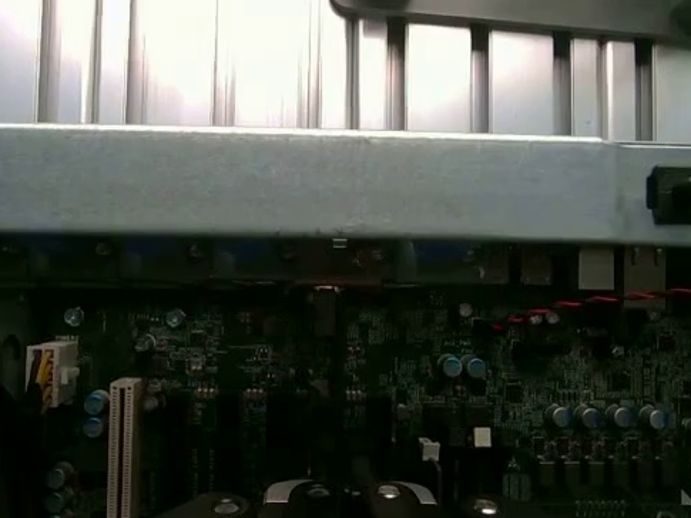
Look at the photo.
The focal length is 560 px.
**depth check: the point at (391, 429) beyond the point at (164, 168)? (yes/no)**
yes

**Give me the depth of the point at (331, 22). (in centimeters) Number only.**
26.3

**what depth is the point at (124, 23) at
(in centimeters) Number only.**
25.3

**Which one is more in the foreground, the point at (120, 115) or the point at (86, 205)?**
point at (86, 205)

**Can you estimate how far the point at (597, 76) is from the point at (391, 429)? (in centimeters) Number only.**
19.2

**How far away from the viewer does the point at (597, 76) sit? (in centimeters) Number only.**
27.5

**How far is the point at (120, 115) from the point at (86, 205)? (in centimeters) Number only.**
18.8

